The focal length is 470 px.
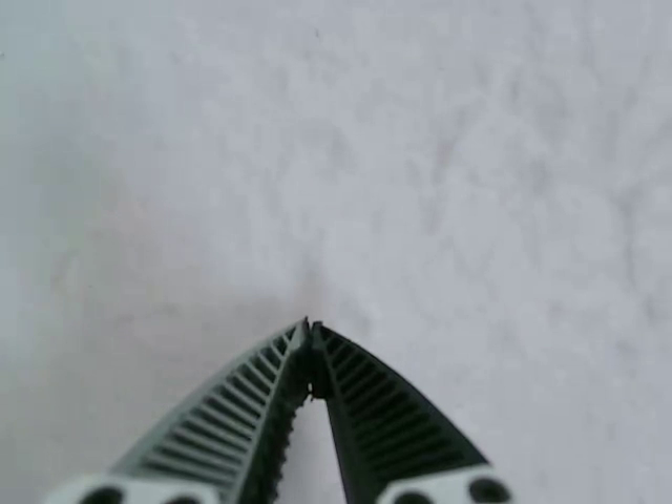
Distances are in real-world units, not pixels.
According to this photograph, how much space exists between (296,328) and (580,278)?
7.7 centimetres

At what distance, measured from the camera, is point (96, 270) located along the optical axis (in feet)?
0.473

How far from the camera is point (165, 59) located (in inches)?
5.98

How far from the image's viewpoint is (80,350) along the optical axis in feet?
0.461

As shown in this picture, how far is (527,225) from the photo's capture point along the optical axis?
0.130m

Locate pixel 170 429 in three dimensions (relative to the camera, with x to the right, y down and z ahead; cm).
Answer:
(-3.0, 3.3, 8.7)

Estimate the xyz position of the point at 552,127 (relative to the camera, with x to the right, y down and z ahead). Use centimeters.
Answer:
(6.1, -3.5, 13.3)

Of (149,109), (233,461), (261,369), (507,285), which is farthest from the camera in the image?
(149,109)

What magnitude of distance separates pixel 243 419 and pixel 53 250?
94mm

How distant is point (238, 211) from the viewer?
141 millimetres

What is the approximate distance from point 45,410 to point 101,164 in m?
0.075

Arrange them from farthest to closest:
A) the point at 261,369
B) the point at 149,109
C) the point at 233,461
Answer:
the point at 149,109
the point at 261,369
the point at 233,461

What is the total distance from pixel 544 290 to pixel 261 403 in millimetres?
80

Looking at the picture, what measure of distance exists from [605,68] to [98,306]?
0.532ft

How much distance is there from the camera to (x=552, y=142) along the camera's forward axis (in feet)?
0.436

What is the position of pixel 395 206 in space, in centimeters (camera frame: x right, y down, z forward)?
(1.7, -1.3, 13.5)

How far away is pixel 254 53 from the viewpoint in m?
0.148

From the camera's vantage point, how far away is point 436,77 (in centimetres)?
14.0

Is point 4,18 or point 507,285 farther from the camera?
point 4,18

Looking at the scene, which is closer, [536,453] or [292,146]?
[536,453]

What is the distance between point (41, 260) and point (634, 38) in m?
0.187

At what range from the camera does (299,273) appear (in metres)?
0.136
